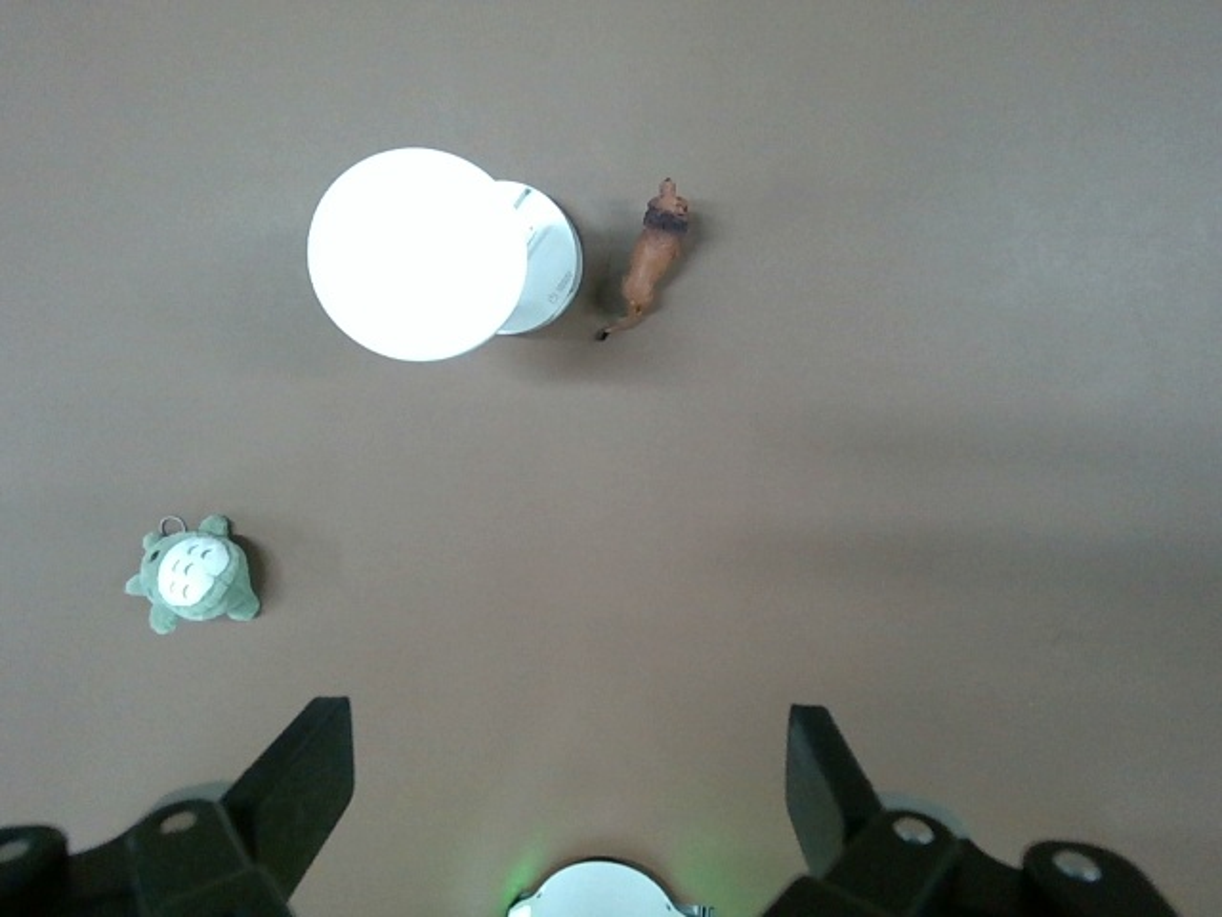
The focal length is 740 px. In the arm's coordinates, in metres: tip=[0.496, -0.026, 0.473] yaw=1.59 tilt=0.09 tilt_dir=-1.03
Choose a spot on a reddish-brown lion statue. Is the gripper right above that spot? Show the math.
Reddish-brown lion statue: at (653, 268)
Where the gripper would land: (650, 464)
Gap right in the picture ≈ 0.008 m
Gap up in the picture ≈ 0.155 m
Picture right, in the arm's axes = (cos(yaw), sin(yaw)) = (cos(1.59), sin(1.59)) = (-0.019, 1.000)
Picture up, in the arm's axes = (-sin(yaw), cos(yaw)) = (-1.000, -0.019)
Move = gap right × picture right + gap up × picture up = 0.008 × (-0.019, 1.000) + 0.155 × (-1.000, -0.019) = (-0.155, 0.005) m
Goal = tip + move = (0.496, -0.026) + (-0.155, 0.005) = (0.341, -0.021) m
Distance to move = √((-0.155)² + 0.005²) = 0.155 m
Lined up (within 0.02 m)? 0.155 ≥ 0.02, so no
